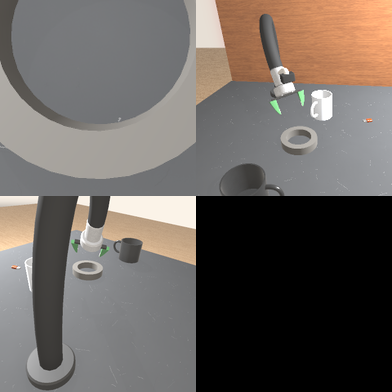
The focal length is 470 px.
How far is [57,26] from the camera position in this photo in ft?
0.647

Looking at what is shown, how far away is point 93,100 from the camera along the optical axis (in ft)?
0.648

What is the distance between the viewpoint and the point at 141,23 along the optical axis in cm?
19.5

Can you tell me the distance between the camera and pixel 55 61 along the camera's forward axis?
198 mm

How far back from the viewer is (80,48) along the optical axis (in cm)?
19.7

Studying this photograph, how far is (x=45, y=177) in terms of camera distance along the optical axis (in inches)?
7.90

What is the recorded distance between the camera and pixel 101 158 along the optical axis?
0.572ft
